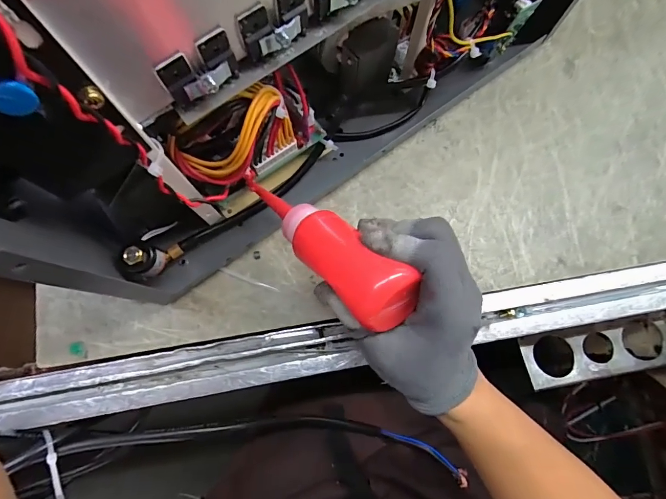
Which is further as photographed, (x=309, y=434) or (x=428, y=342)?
(x=309, y=434)

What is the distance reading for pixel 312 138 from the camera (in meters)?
0.319

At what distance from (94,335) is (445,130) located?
1.174 ft

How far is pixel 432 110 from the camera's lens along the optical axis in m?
0.346

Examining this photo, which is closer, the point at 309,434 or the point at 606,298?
the point at 606,298

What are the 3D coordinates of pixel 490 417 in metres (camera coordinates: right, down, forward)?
(0.104, 0.111, 0.248)

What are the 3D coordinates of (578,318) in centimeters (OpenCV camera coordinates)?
(21.1, 5.9, 32.2)

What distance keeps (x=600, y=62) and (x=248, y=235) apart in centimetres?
38.8

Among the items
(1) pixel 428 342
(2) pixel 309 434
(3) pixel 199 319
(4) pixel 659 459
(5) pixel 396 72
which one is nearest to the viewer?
(1) pixel 428 342

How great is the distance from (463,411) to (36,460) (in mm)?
333

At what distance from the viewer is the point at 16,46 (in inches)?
4.39

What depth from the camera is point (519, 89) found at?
1.195 ft

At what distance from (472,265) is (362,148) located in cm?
14.3

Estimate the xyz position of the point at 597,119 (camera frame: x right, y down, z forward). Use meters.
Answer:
(0.254, -0.125, 0.360)

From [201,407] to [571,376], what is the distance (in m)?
0.641

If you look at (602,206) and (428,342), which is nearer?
(428,342)

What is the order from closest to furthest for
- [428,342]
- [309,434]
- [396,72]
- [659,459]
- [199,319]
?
[428,342] → [199,319] → [396,72] → [309,434] → [659,459]

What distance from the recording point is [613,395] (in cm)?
67.5

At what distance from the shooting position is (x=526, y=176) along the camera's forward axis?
13.68 inches

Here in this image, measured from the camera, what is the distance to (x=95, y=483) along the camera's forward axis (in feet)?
3.231

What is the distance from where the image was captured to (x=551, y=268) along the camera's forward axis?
329 millimetres

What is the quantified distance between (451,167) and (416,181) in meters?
0.037

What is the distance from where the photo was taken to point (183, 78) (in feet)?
0.610
